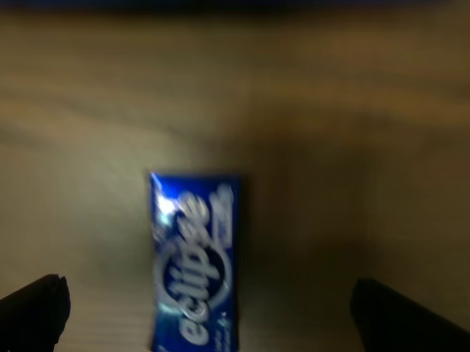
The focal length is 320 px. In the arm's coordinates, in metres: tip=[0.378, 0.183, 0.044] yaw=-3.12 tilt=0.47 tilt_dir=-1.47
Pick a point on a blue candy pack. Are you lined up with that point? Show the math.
Blue candy pack: at (194, 202)
Spot straight below the gripper: (218, 254)
Error right in the image ≈ -0.011 m
Error up in the image ≈ 0.020 m
Image right, in the arm's axes = (cos(yaw), sin(yaw)) = (cos(-3.12), sin(-3.12)) = (-1.000, -0.022)
Image up, in the arm's axes = (-sin(yaw), cos(yaw)) = (0.022, -1.000)
Move = error right · image right + error up · image up = -0.011 · (-1.000, -0.022) + 0.020 · (0.022, -1.000) = (0.011, -0.020) m
Goal = tip + move = (0.378, 0.183) + (0.011, -0.020) = (0.389, 0.163) m
Distance to move = √(0.011² + (-0.020)²) = 0.023 m
Lined up (within 0.02 m)? 0.023 ≥ 0.02, so no
